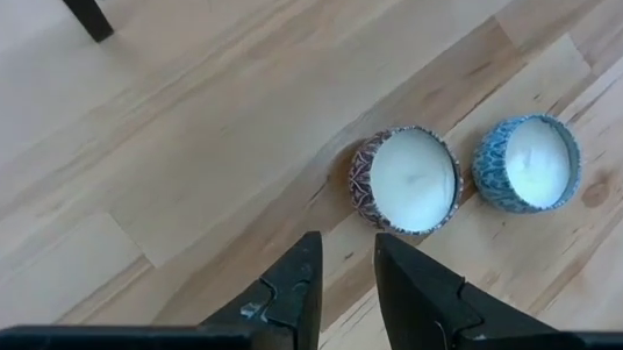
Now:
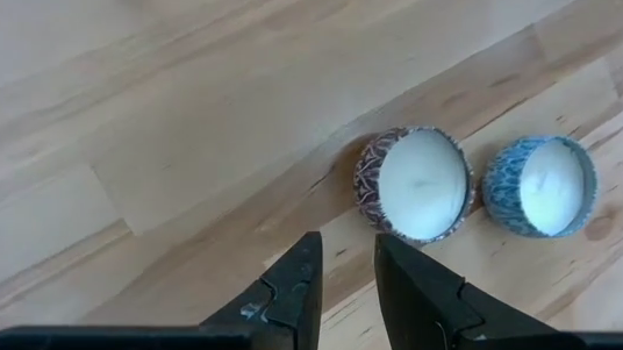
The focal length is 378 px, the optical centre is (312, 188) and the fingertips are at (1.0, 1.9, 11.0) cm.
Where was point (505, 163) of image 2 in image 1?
[488, 147]
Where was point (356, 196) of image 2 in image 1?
[353, 200]
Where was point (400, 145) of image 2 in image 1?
[385, 147]
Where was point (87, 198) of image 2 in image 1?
[109, 240]
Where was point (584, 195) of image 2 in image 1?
[570, 166]
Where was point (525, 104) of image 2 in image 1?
[501, 89]
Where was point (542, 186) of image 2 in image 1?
[528, 163]
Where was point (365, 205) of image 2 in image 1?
[363, 207]
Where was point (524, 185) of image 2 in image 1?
[510, 165]
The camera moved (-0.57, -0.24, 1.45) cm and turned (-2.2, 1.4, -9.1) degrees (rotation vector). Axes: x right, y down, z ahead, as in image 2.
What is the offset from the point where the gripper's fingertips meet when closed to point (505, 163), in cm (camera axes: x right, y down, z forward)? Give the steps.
Match in image 1: (488, 147)
Lens distortion: small
Corrected for the turn = (488, 147) rotated by (2.2, -1.4, 9.1) degrees = (483, 160)
Parallax in x = 483 - 505 = -22 px
Pixels from centre = 483 - 312 = 171 px
Depth = (focal length · move right - pixels from centre · move ahead) / parallax = (378 · (-0.57) - 171 · 1.45) / (-22) = (-215.46 - 247.95) / (-22) = -463.41 / (-22) = 21.1 cm
Right of the camera = (x - centre x) · depth / focal length = (505 - 312) · 21.1 / 378 = 10.8 cm
Down from the camera = (y - centre y) · depth / focal length = (163 - 188) · 21.1 / 378 = -1.4 cm
From the fingertips = (right, down, depth) - fingertips = (10.8, -1.4, 21.1) - (1.0, 1.9, 11.0) = (9.8, -3.3, 10.1) cm
Between the fingers? no
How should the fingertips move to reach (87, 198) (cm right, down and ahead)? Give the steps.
Match in image 1: (109, 240)
Lens distortion: small
Corrected for the turn = (109, 240) rotated by (2.2, -1.4, 9.1) degrees = (93, 192)
Parallax in x = 93 - 87 = 6 px, too small to triangulate
Depth by eye ≈ 17.7 cm
Right of the camera ≈ -10.7 cm
Down from the camera ≈ 0.5 cm
From the fingertips = (right, down, depth) - fingertips = (-10.7, 0.5, 17.7) - (1.0, 1.9, 11.0) = (-11.7, -1.4, 6.7) cm
Between the fingers? no
